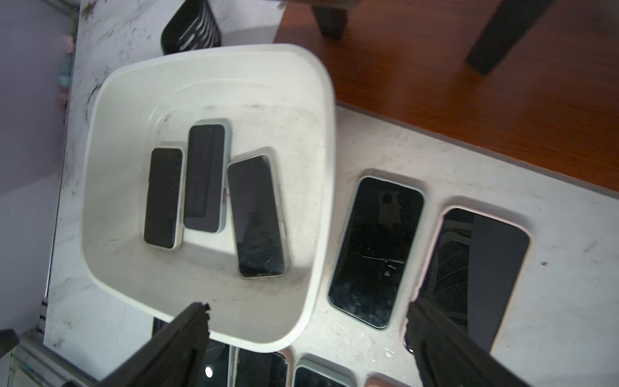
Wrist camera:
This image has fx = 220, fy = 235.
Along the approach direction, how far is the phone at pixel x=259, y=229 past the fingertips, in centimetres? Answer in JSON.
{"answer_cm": 17.6}
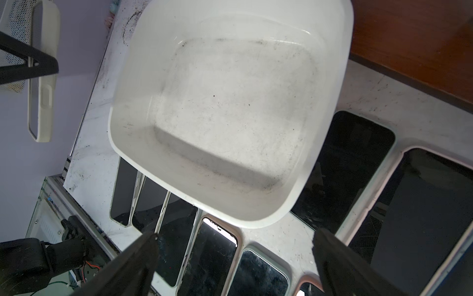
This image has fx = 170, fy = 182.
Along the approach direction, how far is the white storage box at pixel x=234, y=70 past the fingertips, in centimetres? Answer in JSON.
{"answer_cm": 26.4}
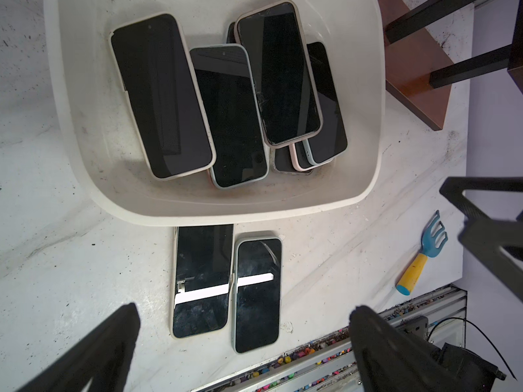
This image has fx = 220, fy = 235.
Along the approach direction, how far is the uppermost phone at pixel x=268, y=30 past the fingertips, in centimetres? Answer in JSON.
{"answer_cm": 25.0}
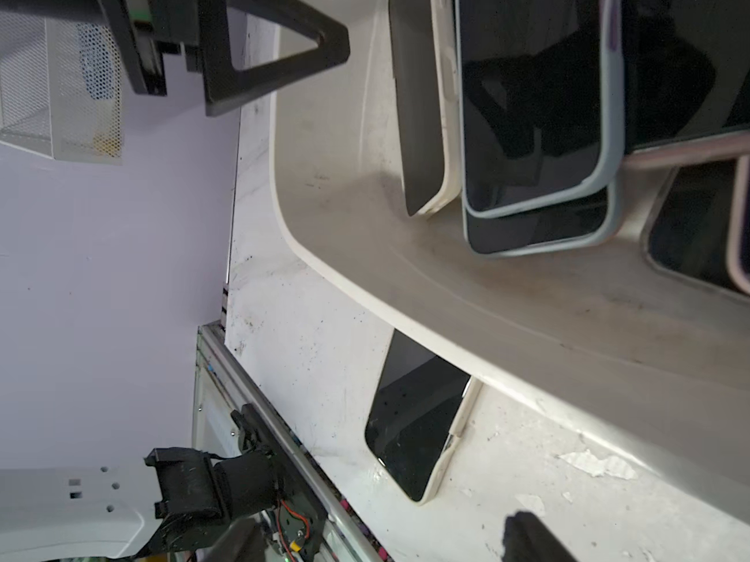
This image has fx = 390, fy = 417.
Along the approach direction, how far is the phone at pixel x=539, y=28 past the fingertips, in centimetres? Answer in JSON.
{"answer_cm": 11.9}
